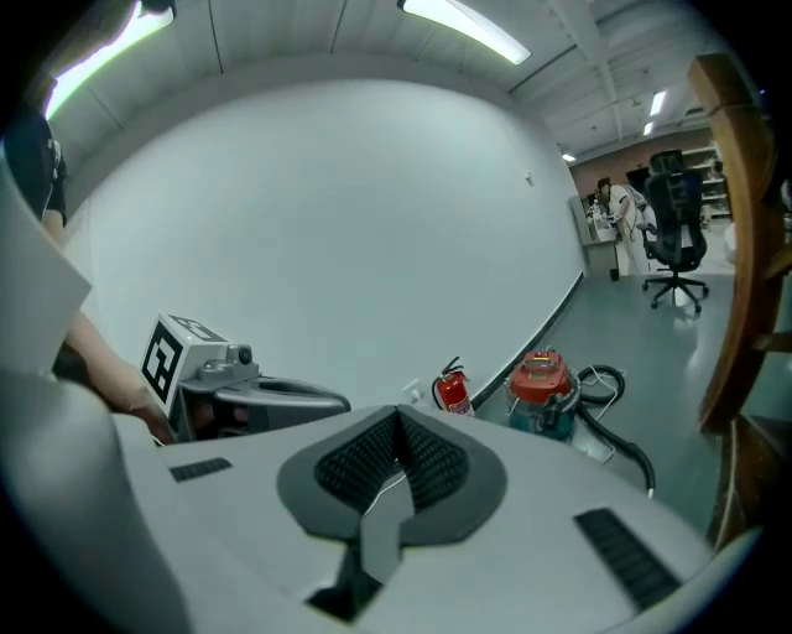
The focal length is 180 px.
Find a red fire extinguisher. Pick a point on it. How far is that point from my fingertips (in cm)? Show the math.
Where the fingertips would meet: at (384, 402), depth ≈ 10.7 cm
Red fire extinguisher: at (449, 384), depth ≈ 81.2 cm
Ahead = object depth − fingertip depth = 81.2 − 10.7 = 70.5 cm
Right of the fingertips ≈ 25.4 cm
Down from the fingertips ≈ 27.0 cm
Total distance = √(ahead² + right² + down²) = √(70.5² + 25.4² + 27.0²) = 79.7 cm
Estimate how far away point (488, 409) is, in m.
0.999
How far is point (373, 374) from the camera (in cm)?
78.9
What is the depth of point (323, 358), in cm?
70.8
